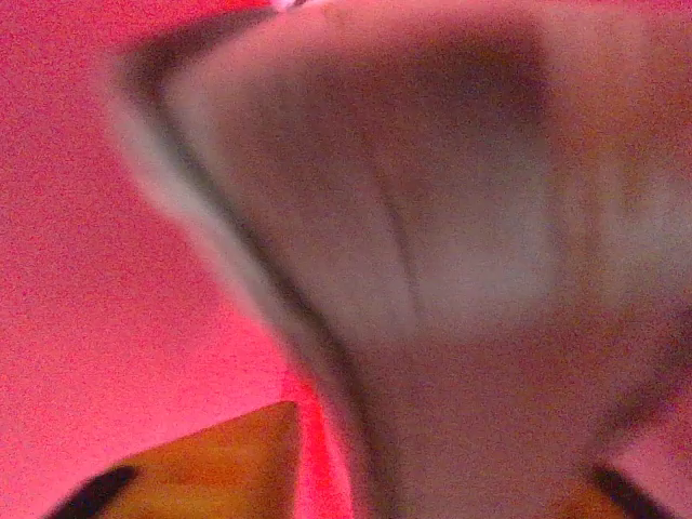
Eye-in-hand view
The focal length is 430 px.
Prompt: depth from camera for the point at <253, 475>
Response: 2.4 in

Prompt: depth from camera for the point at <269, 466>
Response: 2.5 in

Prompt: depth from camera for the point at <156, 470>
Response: 2.5 in

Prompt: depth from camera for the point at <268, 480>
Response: 2.4 in

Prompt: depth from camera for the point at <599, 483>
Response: 2.3 in

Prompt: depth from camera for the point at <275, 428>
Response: 3.0 in

